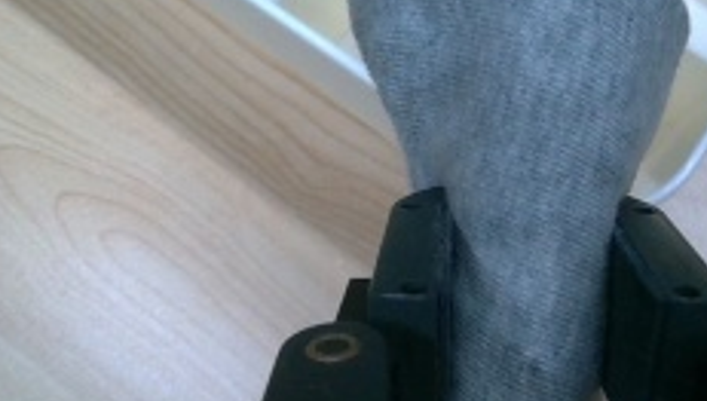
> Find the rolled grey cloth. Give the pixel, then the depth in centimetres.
(515, 209), 9 centimetres
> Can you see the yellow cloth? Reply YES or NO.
NO.
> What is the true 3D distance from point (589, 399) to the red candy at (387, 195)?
I can't tell, because I don't see any red candy.
